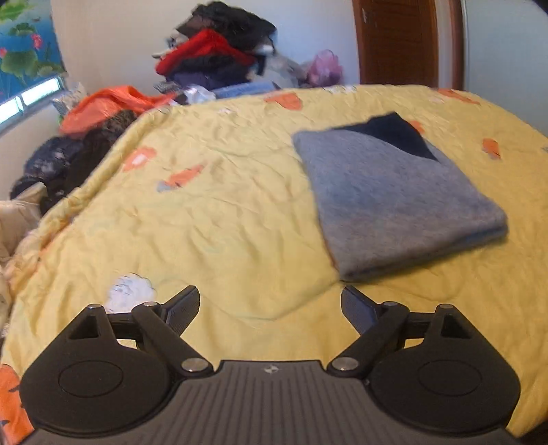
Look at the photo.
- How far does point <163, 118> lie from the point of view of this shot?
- about 66.2 centimetres
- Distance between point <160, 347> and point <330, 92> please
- about 75.5 centimetres
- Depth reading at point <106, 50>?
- about 179.5 centimetres
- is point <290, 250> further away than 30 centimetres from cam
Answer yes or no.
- no
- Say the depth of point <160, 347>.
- about 6.6 centimetres
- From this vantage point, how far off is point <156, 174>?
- about 43.2 centimetres
